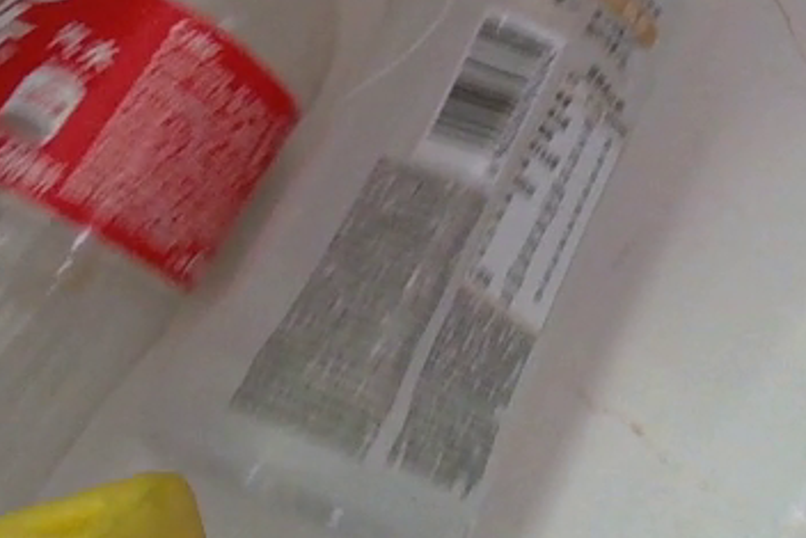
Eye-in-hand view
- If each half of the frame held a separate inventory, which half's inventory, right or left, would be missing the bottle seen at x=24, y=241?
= right
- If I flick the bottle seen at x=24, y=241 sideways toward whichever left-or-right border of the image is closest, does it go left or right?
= left
